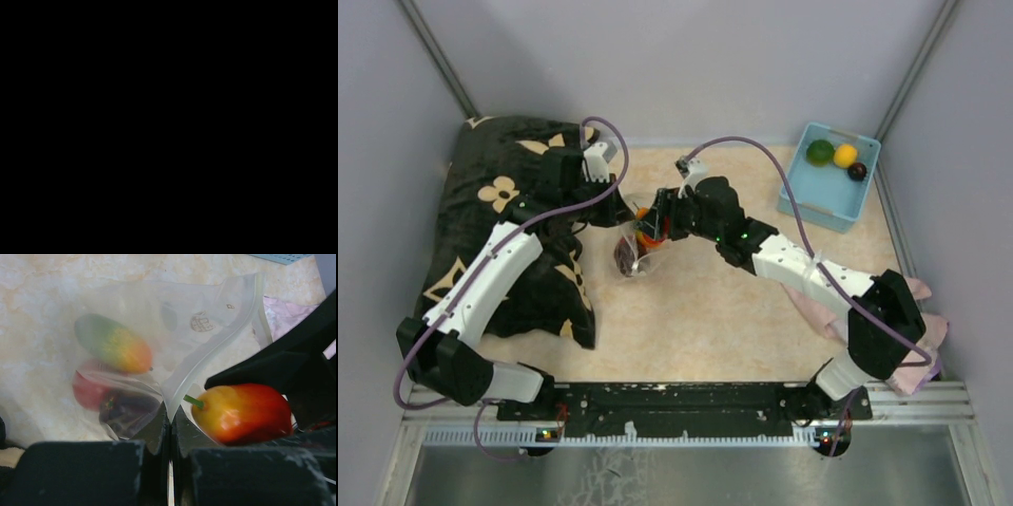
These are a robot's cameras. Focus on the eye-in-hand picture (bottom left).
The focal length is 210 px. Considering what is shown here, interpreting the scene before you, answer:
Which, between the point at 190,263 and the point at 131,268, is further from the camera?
the point at 190,263

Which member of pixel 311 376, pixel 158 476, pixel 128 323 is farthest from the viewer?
pixel 128 323

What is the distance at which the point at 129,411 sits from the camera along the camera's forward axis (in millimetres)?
246

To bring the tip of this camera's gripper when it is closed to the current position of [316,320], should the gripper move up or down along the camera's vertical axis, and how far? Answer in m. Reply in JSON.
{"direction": "up", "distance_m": 0.059}

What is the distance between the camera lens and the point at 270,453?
0.033 m

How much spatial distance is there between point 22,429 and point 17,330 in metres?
0.149

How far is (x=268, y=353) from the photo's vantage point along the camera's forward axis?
154mm

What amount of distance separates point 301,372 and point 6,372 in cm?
37.4

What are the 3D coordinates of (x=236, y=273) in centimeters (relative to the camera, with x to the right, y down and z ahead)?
(15.1, -24.5, 46.6)

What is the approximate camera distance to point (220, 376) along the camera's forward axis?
0.165 m

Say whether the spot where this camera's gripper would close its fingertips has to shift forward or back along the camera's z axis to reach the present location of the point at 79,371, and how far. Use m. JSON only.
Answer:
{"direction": "forward", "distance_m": 0.182}

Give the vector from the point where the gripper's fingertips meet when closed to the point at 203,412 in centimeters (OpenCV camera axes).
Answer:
(2.1, 0.2, -1.4)

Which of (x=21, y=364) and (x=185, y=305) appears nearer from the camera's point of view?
(x=21, y=364)

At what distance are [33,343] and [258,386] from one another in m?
0.327

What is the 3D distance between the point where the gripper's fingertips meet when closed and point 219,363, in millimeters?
320

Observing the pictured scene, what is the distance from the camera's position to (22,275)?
308 mm

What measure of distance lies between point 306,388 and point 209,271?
370 mm

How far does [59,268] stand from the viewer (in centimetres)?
32.7

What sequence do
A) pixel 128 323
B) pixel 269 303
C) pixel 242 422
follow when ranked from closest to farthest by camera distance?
1. pixel 242 422
2. pixel 128 323
3. pixel 269 303

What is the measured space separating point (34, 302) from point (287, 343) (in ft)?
1.155

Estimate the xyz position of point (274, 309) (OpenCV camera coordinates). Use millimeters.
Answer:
(253, -174, 494)

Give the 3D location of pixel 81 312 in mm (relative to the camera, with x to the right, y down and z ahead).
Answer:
(-148, -113, 341)

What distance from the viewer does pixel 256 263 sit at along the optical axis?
0.490 meters

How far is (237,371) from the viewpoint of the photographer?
158mm

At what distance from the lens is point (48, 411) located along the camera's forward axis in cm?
32.1

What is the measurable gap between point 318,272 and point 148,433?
0.737 meters

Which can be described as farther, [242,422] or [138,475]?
[242,422]
